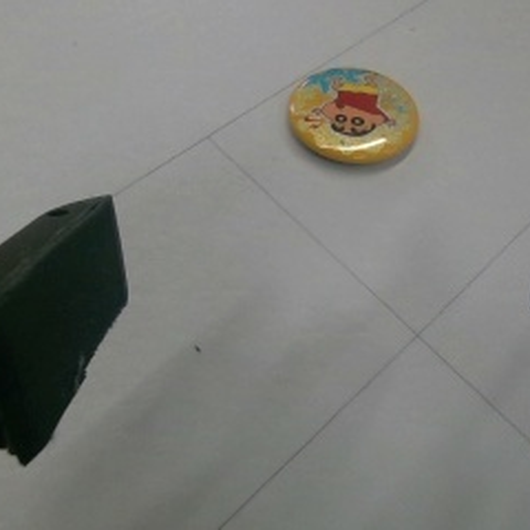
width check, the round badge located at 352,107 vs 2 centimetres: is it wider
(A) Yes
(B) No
(A)
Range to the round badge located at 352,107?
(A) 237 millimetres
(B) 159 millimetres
(B)
